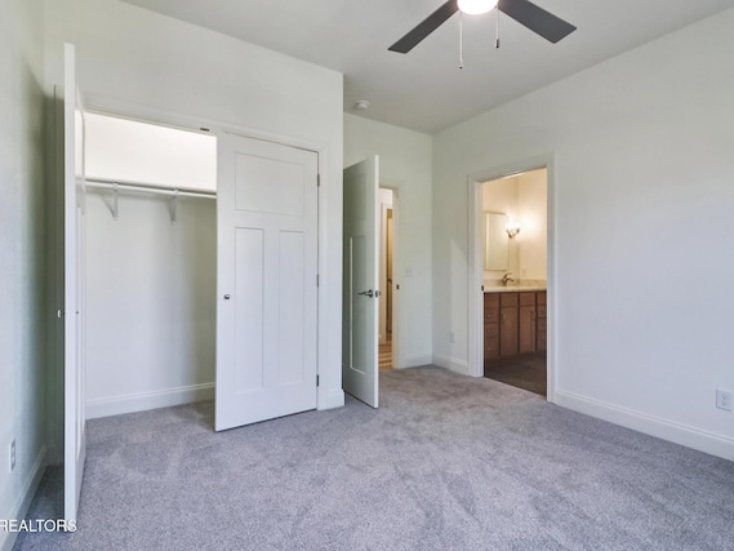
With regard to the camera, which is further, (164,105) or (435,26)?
(164,105)

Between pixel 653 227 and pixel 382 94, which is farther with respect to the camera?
pixel 382 94

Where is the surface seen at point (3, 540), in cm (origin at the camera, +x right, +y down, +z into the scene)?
(-135, 98, 143)

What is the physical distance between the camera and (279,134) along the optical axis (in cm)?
285

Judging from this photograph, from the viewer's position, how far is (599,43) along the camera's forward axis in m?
2.61

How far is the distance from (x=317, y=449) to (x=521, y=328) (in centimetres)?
312

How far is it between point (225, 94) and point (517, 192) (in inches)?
167

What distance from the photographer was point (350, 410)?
9.82ft

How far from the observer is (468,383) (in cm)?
372

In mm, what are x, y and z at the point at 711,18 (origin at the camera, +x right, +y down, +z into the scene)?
(2132, -1588, 2308)

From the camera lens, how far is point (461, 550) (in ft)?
4.86

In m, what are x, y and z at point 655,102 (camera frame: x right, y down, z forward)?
(1.99, -1.19, 2.58)

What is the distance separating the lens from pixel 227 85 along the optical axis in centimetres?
267

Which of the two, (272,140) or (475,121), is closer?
(272,140)

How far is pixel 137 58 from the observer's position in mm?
2382

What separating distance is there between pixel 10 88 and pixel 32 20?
0.62m

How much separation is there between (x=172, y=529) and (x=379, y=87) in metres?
3.36

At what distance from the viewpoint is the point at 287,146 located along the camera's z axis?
113 inches

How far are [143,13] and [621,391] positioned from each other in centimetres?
414

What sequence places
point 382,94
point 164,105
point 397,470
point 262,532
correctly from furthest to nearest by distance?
point 382,94
point 164,105
point 397,470
point 262,532

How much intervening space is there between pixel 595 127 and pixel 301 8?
7.59 ft

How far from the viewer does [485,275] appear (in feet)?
17.0

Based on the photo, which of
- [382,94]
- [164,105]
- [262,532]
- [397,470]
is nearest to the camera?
[262,532]
